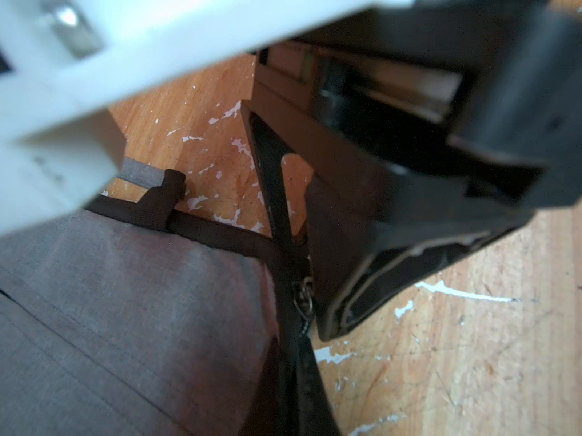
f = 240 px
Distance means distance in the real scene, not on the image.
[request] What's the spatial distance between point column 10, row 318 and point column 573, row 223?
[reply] 31.4 centimeters.
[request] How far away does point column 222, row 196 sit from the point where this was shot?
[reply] 18.3 centimeters.
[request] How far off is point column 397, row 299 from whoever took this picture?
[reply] 13.2 centimeters.
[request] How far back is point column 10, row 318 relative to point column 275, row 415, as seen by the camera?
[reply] 8.4 centimeters.
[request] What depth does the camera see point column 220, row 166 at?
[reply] 19.2 centimeters.
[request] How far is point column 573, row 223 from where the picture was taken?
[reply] 12.0 centimeters.
